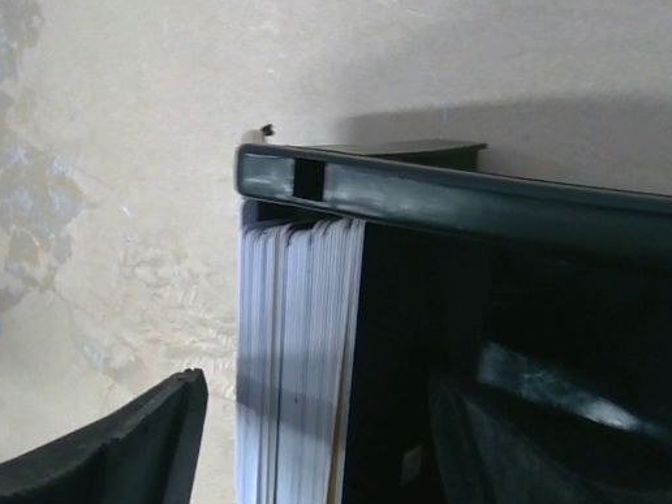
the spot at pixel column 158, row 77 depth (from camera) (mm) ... 220
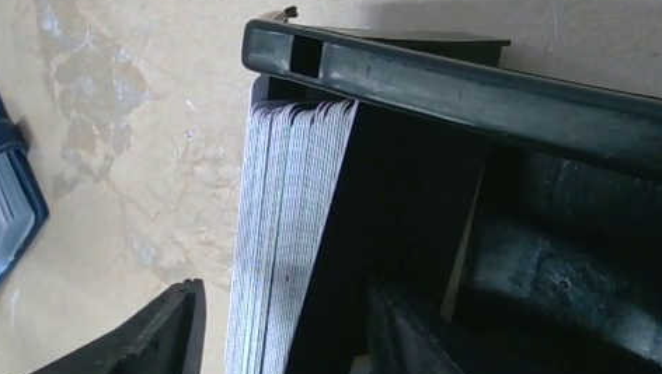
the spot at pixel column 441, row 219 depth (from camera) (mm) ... 150
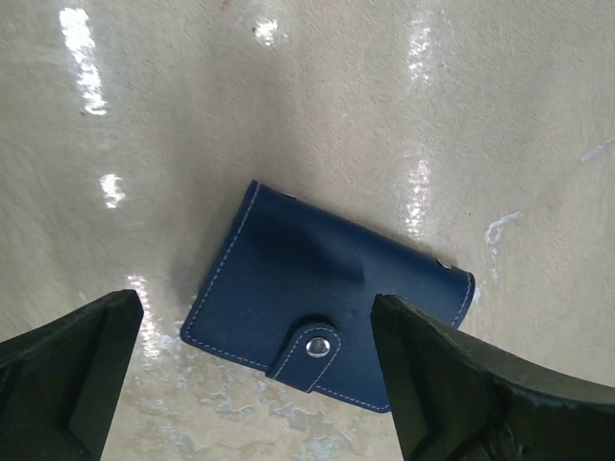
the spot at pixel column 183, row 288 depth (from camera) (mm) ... 179
